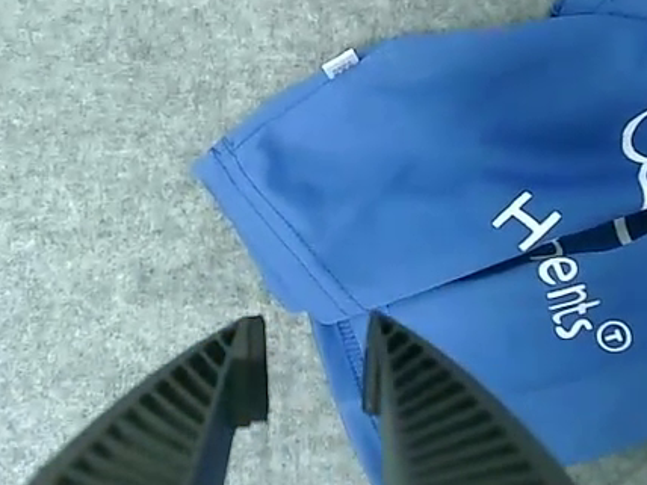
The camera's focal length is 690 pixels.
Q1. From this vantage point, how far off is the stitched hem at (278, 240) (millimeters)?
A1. 262 millimeters, roughly.

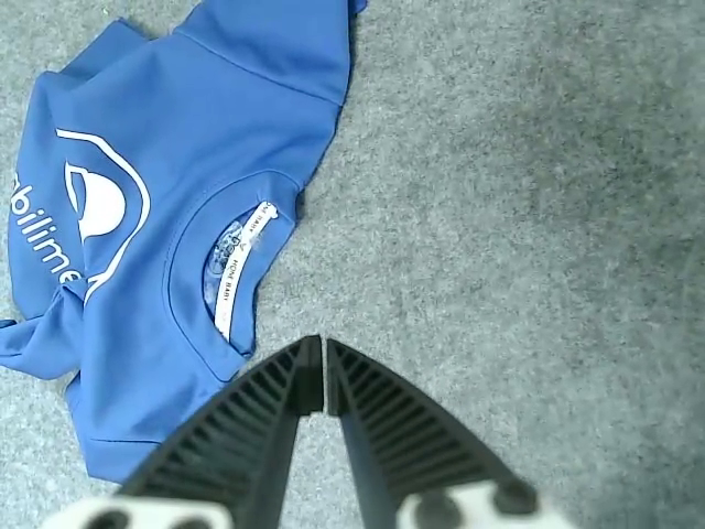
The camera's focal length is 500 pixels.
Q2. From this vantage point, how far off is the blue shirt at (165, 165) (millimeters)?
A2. 268 millimeters, roughly.

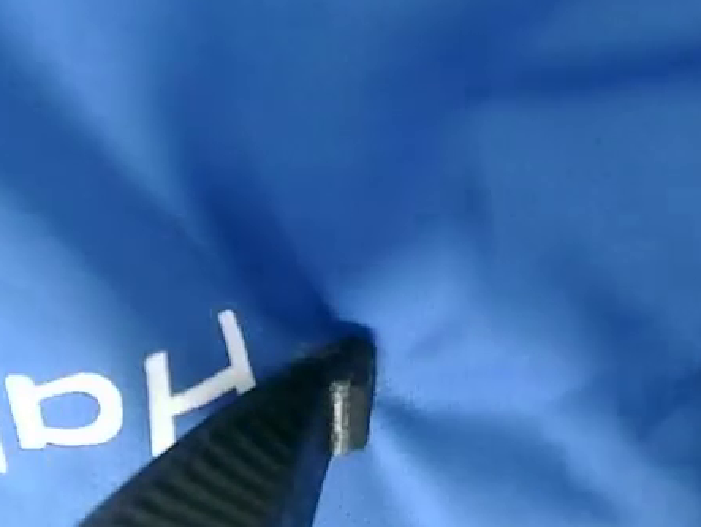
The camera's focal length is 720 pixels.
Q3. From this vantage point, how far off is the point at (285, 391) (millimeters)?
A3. 113 millimeters, roughly.

